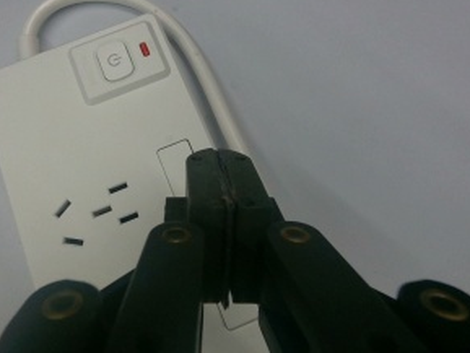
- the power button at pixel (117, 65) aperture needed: 1.2 cm.
